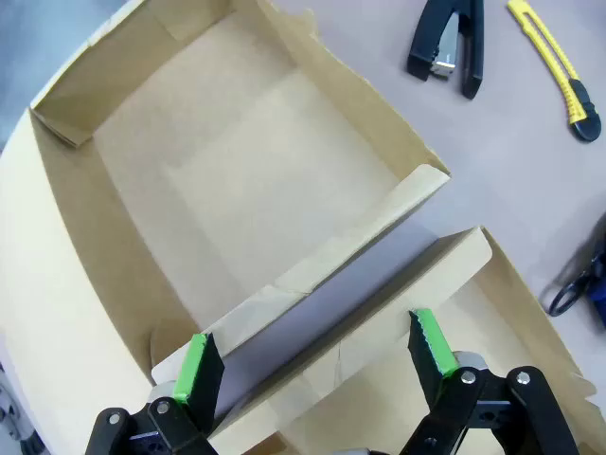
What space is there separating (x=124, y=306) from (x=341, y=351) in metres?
0.130

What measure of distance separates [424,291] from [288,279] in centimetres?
6.0

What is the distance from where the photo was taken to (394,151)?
0.198 m

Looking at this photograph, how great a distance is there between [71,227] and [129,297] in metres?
0.057

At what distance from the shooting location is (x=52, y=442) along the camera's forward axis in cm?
17.2

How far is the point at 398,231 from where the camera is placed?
22.9 cm

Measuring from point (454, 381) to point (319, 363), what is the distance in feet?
0.187

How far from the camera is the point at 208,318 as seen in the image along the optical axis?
9.49 inches

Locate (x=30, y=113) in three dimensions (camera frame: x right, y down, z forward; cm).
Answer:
(-20.0, -8.8, 18.5)

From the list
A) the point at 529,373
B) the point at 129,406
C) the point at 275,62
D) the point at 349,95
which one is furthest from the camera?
the point at 275,62

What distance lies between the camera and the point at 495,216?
0.221 meters

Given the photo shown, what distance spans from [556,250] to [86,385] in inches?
13.27

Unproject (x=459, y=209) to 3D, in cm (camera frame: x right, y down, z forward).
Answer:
(11.1, -1.7, 22.5)

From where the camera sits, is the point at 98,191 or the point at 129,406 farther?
the point at 98,191

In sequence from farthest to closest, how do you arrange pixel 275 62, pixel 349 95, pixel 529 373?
pixel 275 62 > pixel 349 95 > pixel 529 373

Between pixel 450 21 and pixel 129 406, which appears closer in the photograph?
pixel 129 406

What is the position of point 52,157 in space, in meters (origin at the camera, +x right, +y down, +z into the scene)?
(-0.176, -0.053, 0.193)

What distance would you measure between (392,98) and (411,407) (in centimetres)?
22.7

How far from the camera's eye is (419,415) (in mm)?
216

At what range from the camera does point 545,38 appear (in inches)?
8.78

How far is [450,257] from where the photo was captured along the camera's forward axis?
0.443 ft

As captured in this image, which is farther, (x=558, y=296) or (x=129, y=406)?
(x=558, y=296)

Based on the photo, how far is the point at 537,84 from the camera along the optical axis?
223 millimetres
